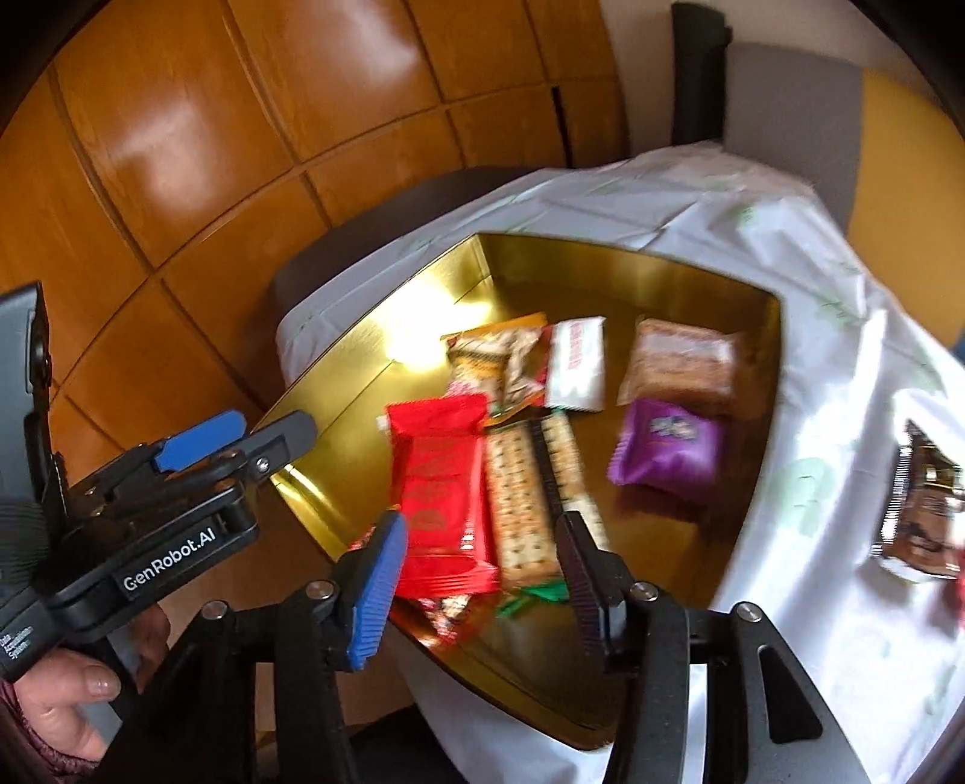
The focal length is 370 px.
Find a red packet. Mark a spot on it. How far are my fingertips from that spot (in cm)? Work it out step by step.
Where the fingertips would meet: at (482, 522), depth ≈ 12.9 cm
Red packet: at (439, 482), depth ≈ 18.4 cm
Forward = object depth - fingertip depth = 18.4 - 12.9 = 5.5 cm
Right of the fingertips ≈ -2.1 cm
Down from the fingertips ≈ -0.5 cm
Straight-line distance = √(forward² + right² + down²) = √(5.5² + (-2.1)² + (-0.5)²) = 5.9 cm
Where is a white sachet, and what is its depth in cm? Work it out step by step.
Location: (575, 356)
Opposite edges: (549, 360), (604, 364)
Size in the image = √((604 - 549)² + (364 - 360)²) = 55 px
Real size ≈ 3.6 cm
Distance from the camera = focal length × real size / size in the image = 370 × 3.6 / 55 = 24.2 cm
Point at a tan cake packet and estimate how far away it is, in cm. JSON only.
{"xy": [684, 358], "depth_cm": 18.9}
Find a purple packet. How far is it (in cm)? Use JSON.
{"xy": [666, 450], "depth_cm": 15.3}
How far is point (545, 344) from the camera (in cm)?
25.0
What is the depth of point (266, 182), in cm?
55.5
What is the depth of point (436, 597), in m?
0.157
